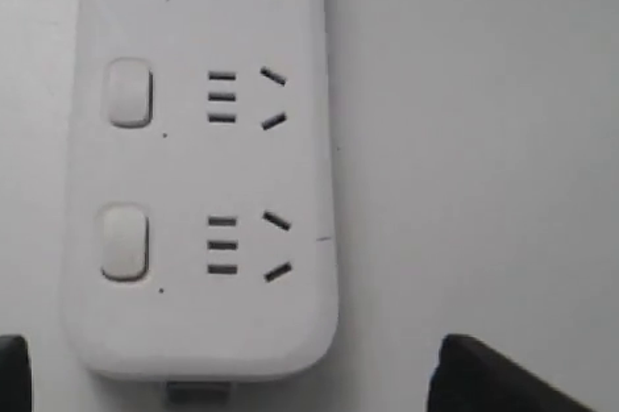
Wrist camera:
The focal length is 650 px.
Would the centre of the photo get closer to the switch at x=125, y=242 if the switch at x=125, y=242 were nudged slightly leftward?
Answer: no
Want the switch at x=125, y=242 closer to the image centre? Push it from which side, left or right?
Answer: left
